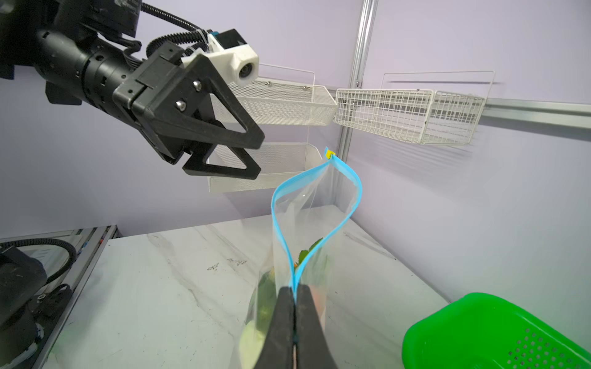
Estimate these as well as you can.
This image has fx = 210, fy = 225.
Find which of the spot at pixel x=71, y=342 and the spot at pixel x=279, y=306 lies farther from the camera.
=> spot at pixel x=71, y=342
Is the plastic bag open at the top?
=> Yes, the top of the plastic bag is open.
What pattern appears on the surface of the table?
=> The white tabletop has a marble pattern with grey veins.
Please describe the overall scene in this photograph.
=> A black robotic arm with an open gripper extends over a white work surface, where a clear plastic bag with a blue-edged opening stands upright. White baskets are mounted near the pale walls behind it, and a bright green container is at the lower right. The dark fingers of another gripper are visible at the bottom of the image.
